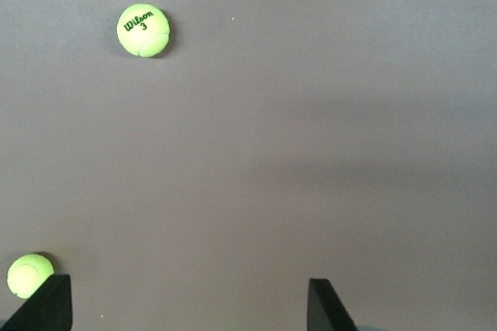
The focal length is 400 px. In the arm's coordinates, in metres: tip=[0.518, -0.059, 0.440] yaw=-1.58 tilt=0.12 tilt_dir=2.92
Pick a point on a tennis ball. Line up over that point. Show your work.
Tennis ball: at (142, 30)
Going straight down, the gripper lands at: (216, 130)
Error right in the picture ≈ -0.090 m
Error up in the picture ≈ 0.142 m
Picture right, in the arm's axes = (cos(yaw), sin(yaw)) = (cos(-1.58), sin(-1.58)) = (-0.009, -1.000)
Picture up, in the arm's axes = (-sin(yaw), cos(yaw)) = (1.000, -0.009)
Move = error right · picture right + error up · picture up = -0.090 · (-0.009, -1.000) + 0.142 · (1.000, -0.009) = (0.143, 0.089) m
Target = tip + move = (0.518, -0.059) + (0.143, 0.089) = (0.661, 0.030) m
Length of the move = √(0.143² + 0.089²) = 0.168 m
Lined up to begin with (within 0.02 m)? 0.168 ≥ 0.02, so no
